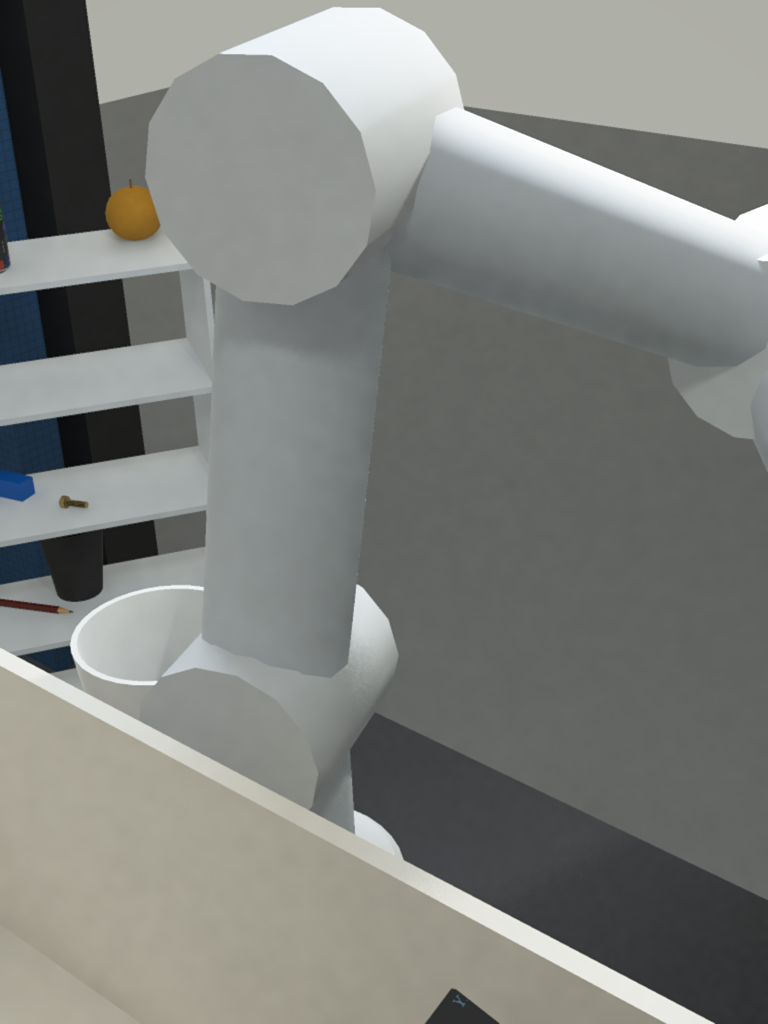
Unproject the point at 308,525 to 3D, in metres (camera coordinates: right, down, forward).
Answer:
(-0.028, 0.005, 0.536)

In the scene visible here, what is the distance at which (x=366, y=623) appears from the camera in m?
0.617

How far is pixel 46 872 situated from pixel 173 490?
1123mm

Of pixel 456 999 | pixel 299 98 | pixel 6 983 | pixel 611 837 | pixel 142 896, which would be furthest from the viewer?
pixel 611 837

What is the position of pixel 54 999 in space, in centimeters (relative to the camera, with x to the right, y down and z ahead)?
(-14.8, 21.9, 63.9)

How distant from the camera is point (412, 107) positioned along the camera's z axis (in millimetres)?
471

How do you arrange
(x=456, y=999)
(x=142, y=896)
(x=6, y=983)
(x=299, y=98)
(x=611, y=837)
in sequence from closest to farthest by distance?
(x=456, y=999) → (x=299, y=98) → (x=142, y=896) → (x=6, y=983) → (x=611, y=837)

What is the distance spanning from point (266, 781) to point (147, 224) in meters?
1.140

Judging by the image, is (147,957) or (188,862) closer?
(188,862)

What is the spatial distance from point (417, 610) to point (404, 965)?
1.841 meters

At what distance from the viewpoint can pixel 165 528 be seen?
259.9 centimetres

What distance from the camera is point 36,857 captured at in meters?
0.627

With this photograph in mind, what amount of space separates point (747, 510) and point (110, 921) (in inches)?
83.51

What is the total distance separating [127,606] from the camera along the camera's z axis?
73.3 centimetres

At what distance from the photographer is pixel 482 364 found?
3234 mm

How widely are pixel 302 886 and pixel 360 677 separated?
0.123 m

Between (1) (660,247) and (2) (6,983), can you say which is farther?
(2) (6,983)

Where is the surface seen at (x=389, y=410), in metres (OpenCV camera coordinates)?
(0.012, -0.216, 3.028)

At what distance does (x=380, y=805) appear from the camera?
752mm

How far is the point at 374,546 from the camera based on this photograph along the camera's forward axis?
2509mm

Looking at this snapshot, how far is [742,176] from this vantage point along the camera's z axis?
178.80 inches

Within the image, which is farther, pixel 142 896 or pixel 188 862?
pixel 142 896

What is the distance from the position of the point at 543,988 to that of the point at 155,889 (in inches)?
7.65
